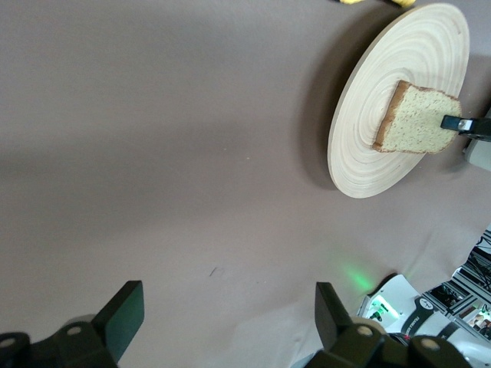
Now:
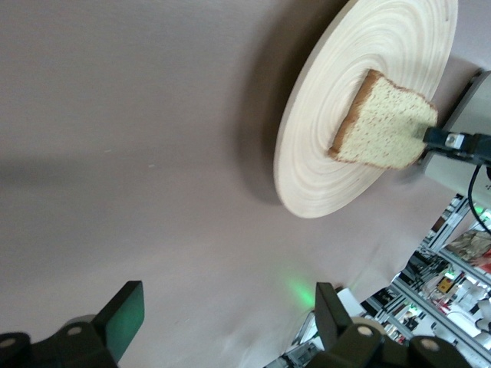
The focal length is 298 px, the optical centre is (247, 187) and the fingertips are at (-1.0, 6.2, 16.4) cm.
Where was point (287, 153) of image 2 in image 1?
[336, 149]
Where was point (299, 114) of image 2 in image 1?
[345, 119]
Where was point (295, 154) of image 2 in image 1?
[343, 149]
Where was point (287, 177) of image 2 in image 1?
[338, 167]
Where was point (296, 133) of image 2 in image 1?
[342, 133]
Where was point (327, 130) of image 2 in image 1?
[367, 129]
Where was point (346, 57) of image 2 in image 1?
[378, 75]
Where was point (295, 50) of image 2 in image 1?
[340, 71]
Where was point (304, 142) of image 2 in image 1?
[349, 140]
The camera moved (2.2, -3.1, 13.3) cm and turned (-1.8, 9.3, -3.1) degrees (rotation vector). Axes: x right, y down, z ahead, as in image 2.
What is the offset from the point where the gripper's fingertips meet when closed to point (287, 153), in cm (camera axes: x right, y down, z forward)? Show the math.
Same point in image 1: (336, 149)
Lens distortion: small, but the shift is too small to rely on once the turn is undone
Depth by eye ≈ 31.4 cm
Right of the camera = (x − centre x) × depth ÷ focal length = (287 − 247) × 31.4 ÷ 298 = 4.2 cm
Down from the camera = (y − centre y) × depth ÷ focal length = (153 − 187) × 31.4 ÷ 298 = -3.6 cm
Offset = (right, down, depth) − fingertips = (4.2, -3.6, 31.4) − (-1.0, 6.2, 16.4) = (5.2, -9.8, 15.0) cm
Between the fingers? no
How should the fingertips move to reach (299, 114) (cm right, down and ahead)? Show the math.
Same point in image 1: (345, 119)
Lens distortion: small
Without the rotation = (345, 119) rotated by (1.8, -9.3, 3.1) degrees = (298, 116)
Shift in y = 116 − 114 = 2 px, too small to triangulate
Depth by eye ≈ 29.3 cm
Right of the camera = (x − centre x) × depth ÷ focal length = (299 − 247) × 29.3 ÷ 298 = 5.1 cm
Down from the camera = (y − centre y) × depth ÷ focal length = (114 − 187) × 29.3 ÷ 298 = -7.2 cm
Offset = (right, down, depth) − fingertips = (5.1, -7.2, 29.3) − (-1.0, 6.2, 16.4) = (6.1, -13.4, 12.9) cm
Between the fingers? no
